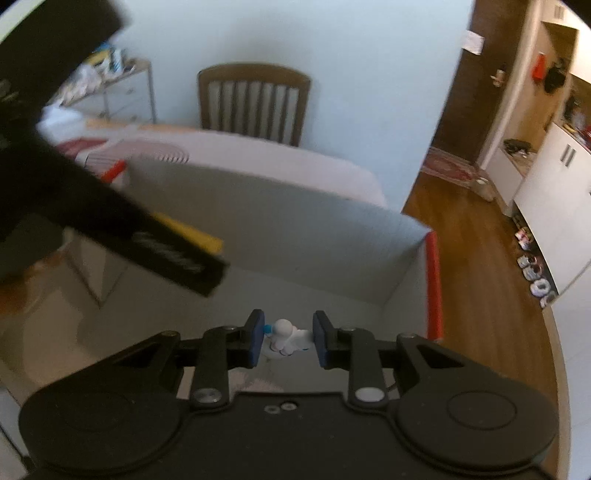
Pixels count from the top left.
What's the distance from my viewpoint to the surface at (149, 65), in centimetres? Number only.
92.9
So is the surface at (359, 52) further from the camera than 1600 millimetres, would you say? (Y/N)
N.
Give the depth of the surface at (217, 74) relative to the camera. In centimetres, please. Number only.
88.6
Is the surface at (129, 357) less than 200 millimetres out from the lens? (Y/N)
Y.
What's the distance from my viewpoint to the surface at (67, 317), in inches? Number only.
7.1
